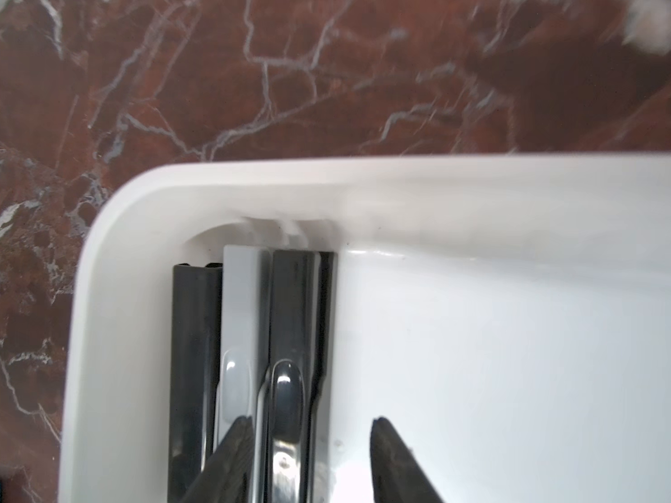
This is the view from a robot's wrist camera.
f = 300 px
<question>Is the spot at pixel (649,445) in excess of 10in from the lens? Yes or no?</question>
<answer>no</answer>
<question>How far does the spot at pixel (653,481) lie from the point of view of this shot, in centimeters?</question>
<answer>13.6cm</answer>
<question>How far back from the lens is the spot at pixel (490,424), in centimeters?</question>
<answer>14.8cm</answer>
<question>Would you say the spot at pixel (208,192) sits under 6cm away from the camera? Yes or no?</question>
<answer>no</answer>
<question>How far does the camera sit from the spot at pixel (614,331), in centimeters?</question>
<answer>13.9cm</answer>
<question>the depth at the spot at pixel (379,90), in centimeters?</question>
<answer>16.7cm</answer>
